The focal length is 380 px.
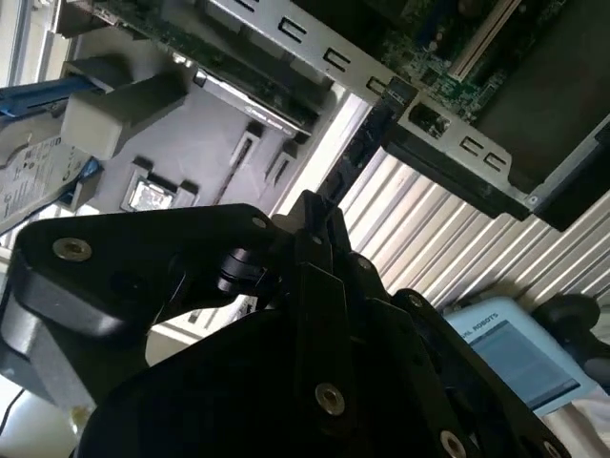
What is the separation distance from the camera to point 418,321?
108 mm

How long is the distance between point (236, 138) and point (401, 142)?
0.185 meters

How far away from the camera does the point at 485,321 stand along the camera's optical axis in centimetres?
41.2

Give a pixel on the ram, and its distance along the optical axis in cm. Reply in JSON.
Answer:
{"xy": [367, 143], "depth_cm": 13.7}

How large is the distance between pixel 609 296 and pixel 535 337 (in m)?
0.107

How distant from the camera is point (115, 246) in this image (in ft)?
0.255

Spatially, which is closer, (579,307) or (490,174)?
(490,174)

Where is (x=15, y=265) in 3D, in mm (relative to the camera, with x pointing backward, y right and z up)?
(-66, -51, -7)

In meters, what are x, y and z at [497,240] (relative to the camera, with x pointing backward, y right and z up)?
(-0.399, 0.205, -0.013)

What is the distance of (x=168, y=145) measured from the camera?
345 millimetres

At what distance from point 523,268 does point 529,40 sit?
23.7 centimetres

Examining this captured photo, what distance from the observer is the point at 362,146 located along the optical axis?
13.7 cm

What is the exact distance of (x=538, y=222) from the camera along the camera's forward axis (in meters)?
0.388

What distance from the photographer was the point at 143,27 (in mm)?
239

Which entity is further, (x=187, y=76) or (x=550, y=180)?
(x=187, y=76)

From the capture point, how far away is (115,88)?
292 mm

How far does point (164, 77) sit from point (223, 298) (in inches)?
10.89

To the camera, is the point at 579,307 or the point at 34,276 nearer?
the point at 34,276
